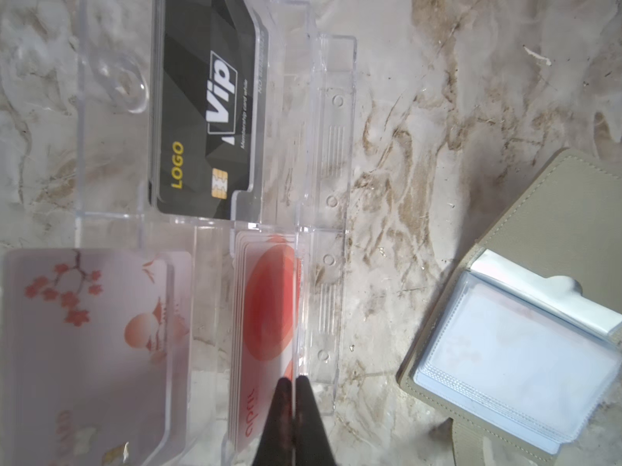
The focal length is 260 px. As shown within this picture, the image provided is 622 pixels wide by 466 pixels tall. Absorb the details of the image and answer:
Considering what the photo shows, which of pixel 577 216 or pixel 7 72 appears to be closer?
pixel 577 216

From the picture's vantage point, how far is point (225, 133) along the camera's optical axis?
10.3 cm

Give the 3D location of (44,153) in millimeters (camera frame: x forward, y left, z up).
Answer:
(181, 197, 55)

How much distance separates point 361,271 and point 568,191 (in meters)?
0.11

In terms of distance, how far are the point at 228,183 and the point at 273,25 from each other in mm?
134

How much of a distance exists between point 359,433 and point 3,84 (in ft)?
1.14

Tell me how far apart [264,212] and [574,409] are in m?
0.22

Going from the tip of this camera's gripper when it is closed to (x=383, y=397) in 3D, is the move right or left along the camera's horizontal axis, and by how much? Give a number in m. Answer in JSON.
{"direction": "right", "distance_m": 0.055}

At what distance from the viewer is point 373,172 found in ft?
0.58

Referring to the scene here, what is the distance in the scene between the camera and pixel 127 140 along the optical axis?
0.18 metres

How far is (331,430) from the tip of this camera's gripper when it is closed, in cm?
11.2

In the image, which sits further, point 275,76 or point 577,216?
point 275,76

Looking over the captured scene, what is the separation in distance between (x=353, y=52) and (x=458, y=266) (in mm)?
146

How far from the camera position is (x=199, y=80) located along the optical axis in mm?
94

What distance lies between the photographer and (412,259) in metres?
0.17

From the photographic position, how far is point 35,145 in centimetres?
18.1

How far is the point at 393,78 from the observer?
0.18m

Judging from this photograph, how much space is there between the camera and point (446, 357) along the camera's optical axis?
6.47 inches

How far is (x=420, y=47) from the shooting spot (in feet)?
0.58

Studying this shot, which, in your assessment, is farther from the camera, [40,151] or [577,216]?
[40,151]

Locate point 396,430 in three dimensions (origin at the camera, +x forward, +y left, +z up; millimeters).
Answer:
(175, -56, -123)

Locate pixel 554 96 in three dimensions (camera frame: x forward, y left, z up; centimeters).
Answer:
(17.4, -14.7, 7.8)

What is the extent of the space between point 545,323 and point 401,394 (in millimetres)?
93

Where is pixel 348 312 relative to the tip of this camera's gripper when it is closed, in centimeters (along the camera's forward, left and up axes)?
(8.3, -3.1, 0.3)

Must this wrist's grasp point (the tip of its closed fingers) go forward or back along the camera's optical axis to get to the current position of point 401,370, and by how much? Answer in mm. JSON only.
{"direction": "forward", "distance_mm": 82}
